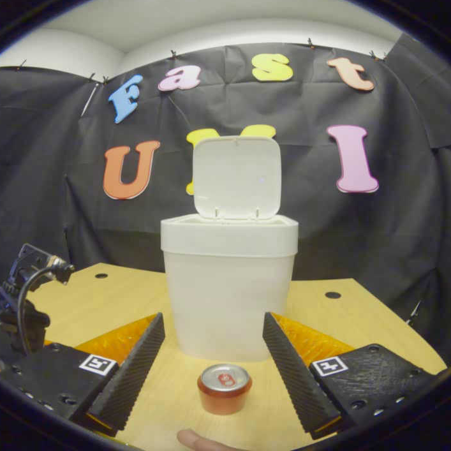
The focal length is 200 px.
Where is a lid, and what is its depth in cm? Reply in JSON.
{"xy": [236, 161], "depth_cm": 41.4}
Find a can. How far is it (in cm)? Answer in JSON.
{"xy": [225, 381], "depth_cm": 17.1}
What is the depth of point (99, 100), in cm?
86.8
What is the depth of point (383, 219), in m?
0.567
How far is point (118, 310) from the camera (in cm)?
48.0
